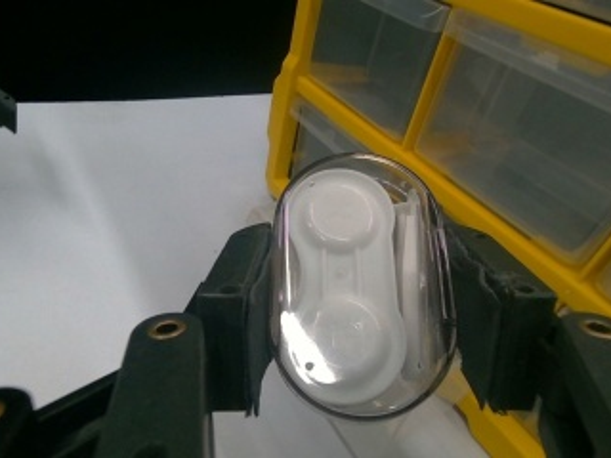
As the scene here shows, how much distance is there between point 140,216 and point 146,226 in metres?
0.014

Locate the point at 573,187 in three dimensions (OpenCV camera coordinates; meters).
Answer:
(0.119, -0.018, 0.179)

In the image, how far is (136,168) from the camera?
1.298 feet

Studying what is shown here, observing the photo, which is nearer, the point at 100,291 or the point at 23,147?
the point at 100,291

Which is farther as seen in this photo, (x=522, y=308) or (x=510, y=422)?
(x=510, y=422)

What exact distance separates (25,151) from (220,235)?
0.203 m

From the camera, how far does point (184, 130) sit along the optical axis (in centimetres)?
46.8

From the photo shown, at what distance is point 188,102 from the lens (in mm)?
526

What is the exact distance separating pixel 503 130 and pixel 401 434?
17.7 cm

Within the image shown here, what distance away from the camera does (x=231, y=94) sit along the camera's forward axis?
2.017ft

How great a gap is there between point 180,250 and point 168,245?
0.036 ft

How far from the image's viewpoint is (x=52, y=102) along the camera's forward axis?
501 millimetres

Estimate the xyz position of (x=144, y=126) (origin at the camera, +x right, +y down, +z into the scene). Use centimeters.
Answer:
(-17.5, -11.1, 45.8)

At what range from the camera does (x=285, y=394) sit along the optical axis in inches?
9.63

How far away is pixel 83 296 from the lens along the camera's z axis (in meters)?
0.274

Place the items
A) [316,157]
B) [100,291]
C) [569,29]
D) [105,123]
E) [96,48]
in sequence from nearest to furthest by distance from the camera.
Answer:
[569,29]
[100,291]
[316,157]
[105,123]
[96,48]

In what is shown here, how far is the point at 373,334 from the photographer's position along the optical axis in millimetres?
74

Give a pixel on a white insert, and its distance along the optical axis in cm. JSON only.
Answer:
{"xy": [358, 287], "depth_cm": 7.9}
